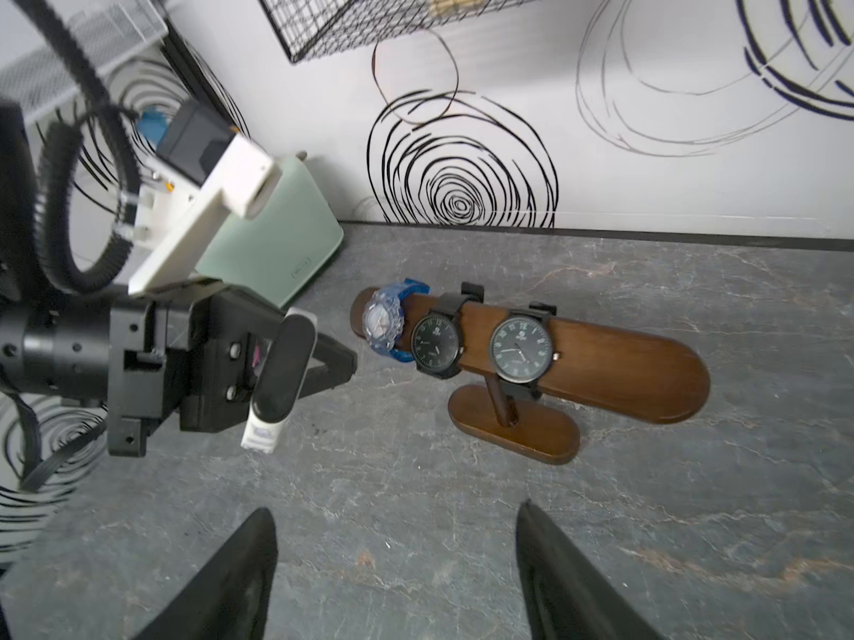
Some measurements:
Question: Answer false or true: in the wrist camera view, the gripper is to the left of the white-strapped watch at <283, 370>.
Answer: false

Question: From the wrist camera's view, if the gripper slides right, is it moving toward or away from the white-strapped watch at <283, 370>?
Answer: away from

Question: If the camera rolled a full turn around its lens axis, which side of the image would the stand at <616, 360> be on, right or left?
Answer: right

